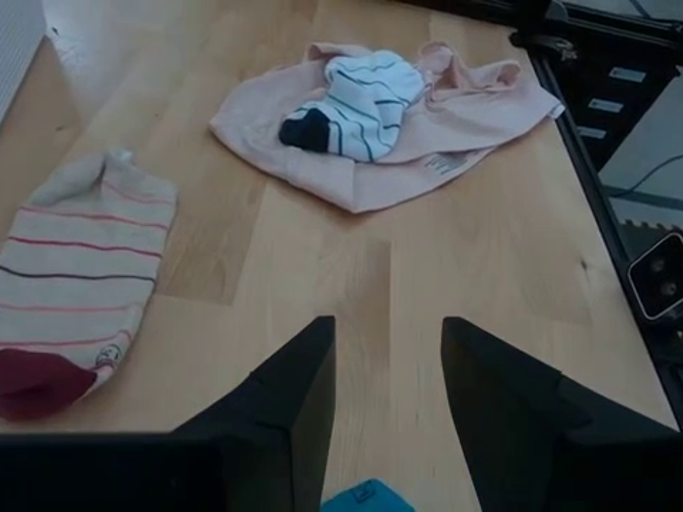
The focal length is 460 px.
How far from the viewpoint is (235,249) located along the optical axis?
0.270 meters

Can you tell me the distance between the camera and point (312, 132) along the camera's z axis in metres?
0.325

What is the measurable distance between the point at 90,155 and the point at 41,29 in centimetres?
17.4

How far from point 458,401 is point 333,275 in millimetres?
180

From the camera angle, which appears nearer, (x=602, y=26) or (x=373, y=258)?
(x=373, y=258)

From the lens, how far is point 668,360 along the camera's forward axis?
268 mm

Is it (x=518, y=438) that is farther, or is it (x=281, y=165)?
(x=281, y=165)

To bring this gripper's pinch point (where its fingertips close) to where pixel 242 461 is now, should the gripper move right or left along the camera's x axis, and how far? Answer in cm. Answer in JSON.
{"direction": "left", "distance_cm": 2.1}

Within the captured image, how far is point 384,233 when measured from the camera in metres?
0.299

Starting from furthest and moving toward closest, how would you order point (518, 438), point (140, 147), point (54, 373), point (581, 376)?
point (140, 147), point (581, 376), point (54, 373), point (518, 438)

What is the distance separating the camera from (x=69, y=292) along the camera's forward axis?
0.228m

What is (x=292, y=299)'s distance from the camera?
254 mm

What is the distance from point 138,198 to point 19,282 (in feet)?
0.255

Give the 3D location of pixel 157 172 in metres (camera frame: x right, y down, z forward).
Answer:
(-0.119, -0.054, 0.300)

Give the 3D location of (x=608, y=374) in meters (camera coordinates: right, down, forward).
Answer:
(0.152, 0.068, 0.258)

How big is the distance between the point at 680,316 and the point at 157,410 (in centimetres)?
28.6

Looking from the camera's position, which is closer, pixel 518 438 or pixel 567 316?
pixel 518 438

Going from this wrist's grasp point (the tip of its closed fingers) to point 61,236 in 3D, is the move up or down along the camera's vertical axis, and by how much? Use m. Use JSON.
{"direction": "up", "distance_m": 0.030}

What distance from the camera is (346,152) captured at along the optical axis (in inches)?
12.88

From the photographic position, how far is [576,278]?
304 millimetres

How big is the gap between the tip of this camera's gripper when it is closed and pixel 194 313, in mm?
156

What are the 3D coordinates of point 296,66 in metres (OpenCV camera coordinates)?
(-0.037, -0.158, 0.384)

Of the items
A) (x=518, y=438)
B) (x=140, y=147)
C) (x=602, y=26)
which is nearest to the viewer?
(x=518, y=438)

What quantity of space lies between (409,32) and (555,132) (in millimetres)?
202

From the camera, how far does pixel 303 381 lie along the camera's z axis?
73 mm

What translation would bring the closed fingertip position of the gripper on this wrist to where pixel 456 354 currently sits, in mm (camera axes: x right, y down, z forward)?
(12, 0, -15)

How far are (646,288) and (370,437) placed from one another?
20.1 centimetres
